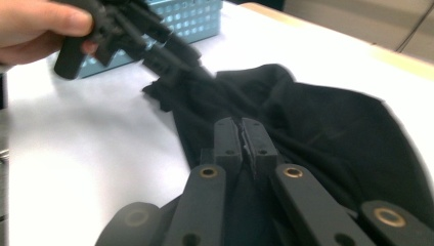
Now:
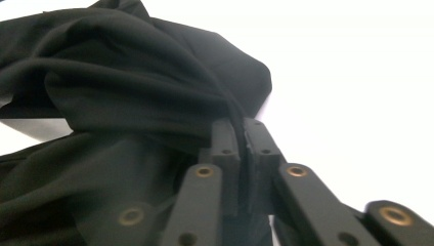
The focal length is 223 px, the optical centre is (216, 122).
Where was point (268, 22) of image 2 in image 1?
[403, 114]
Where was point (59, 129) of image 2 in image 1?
hidden
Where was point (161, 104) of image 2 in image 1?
[318, 163]
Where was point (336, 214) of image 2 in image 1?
on the gripper
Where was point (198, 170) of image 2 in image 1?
on the gripper
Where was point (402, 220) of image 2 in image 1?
on the gripper
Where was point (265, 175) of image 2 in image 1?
on the gripper
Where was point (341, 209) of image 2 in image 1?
on the gripper
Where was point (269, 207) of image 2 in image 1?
on the gripper
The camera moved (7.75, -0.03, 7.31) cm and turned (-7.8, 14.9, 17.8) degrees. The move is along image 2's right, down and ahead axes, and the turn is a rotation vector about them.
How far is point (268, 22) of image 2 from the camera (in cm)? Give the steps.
In image 1: (403, 114)
Lens distortion: small
Without the rotation = (403, 114) rotated by (7.8, -14.9, -17.8) degrees = (311, 45)
Disparity in x = 311 − 268 = 43 px
Pixels from centre = 311 − 216 = 95 px
Depth = (focal length × move right − pixels from centre × move ahead) ÷ disparity = (223 × 7.75 − 95 × 7.31) ÷ 43 = (1728.25 − 694.45) ÷ 43 = 1033.8 ÷ 43 = 24.0 cm
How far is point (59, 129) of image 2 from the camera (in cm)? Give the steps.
In image 1: hidden, so can't triangulate
Depth by eye ≈ 16.6 cm
